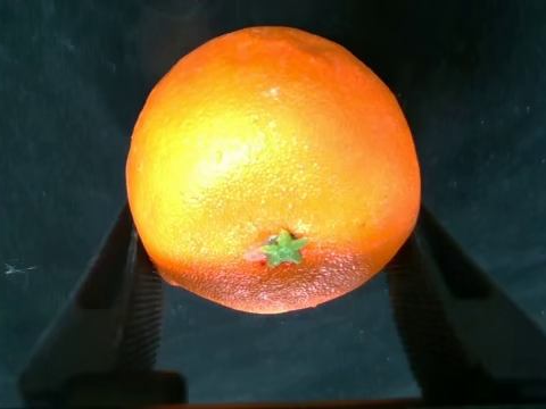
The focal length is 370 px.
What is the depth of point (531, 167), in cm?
12.9
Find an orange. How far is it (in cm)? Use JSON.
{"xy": [274, 172], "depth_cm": 7.2}
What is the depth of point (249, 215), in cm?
7.5
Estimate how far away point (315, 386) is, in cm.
21.9
